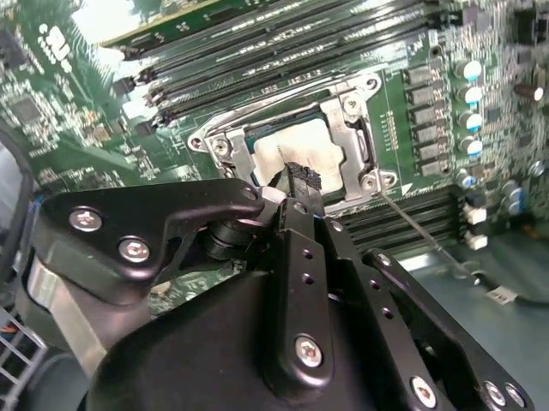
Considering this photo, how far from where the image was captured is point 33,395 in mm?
235

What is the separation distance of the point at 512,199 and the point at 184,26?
7.69 inches

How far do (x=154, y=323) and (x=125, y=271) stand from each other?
0.01 m

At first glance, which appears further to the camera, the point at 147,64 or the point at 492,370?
the point at 147,64

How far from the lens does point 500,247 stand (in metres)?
0.21

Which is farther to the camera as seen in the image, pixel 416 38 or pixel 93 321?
pixel 416 38

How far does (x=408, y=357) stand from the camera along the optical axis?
0.237ft

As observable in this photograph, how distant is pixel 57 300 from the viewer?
67 millimetres

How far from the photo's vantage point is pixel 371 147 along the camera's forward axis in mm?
177

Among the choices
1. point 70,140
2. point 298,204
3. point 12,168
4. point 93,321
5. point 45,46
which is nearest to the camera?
point 93,321

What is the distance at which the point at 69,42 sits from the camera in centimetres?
15.5

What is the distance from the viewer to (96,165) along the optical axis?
18.7cm

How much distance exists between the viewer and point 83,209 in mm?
71

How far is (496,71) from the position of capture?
165 millimetres

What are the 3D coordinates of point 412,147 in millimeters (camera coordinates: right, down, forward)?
(76, -31, 185)

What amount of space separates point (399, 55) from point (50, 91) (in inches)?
6.72

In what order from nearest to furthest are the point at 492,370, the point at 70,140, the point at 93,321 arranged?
the point at 93,321
the point at 492,370
the point at 70,140

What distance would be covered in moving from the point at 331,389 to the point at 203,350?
0.085 feet

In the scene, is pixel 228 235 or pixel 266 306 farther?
pixel 228 235

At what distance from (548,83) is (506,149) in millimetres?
36

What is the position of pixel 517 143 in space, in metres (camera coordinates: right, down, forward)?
(0.134, -0.033, 0.185)

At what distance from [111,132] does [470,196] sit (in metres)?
0.20

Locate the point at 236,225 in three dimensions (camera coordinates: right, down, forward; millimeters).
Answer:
(-12, 7, 108)
